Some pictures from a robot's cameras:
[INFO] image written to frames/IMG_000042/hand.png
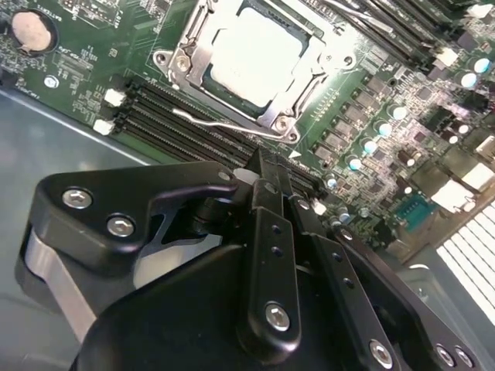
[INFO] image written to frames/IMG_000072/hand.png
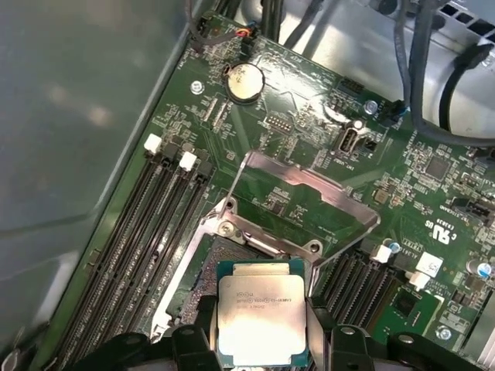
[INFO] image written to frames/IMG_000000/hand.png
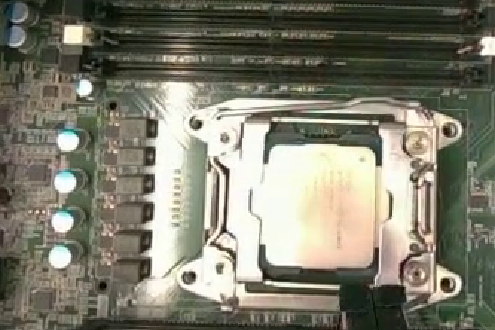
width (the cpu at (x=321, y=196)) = 4.4 centimeters.
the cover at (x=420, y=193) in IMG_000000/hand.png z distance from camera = 21.1 centimeters.
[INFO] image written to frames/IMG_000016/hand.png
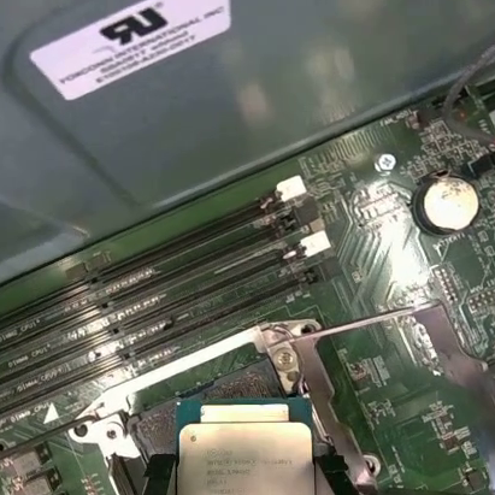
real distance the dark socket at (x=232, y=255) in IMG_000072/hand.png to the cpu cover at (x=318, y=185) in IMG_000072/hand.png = 6.4 centimeters.
